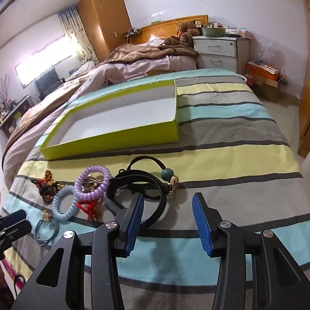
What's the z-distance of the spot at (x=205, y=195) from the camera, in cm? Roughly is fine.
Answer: 13 centimetres
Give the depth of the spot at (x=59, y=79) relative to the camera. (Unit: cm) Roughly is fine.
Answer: 200 centimetres
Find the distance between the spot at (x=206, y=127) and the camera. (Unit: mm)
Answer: 194 millimetres
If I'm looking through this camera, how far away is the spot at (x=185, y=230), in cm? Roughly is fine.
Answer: 11 centimetres
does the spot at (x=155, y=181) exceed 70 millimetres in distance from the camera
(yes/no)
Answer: yes
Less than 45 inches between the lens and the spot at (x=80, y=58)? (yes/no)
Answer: no
